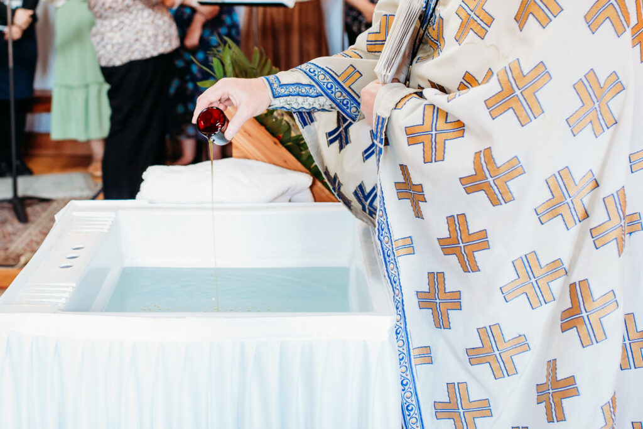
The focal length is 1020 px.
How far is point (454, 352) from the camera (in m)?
1.756
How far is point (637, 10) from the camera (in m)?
1.644
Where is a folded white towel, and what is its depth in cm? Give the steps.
Location: (225, 183)
Endpoints: (141, 184), (311, 183)
Size in pixels = √((311 − 141)² + (184 − 183)²) = 170 px
Physical size ≈ 38.0 cm
Distance = focal length × physical size / size in pixels = 1020 × 38.0 / 170 = 228.0 cm
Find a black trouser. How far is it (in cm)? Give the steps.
Location: (135, 122)
Endpoints: (121, 198), (149, 58)
Size in pixels = √((149 − 121)² + (198 − 58)²) = 143 px
Physical size ≈ 52.6 cm
Distance = focal length × physical size / size in pixels = 1020 × 52.6 / 143 = 375.2 cm
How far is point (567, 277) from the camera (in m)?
1.693
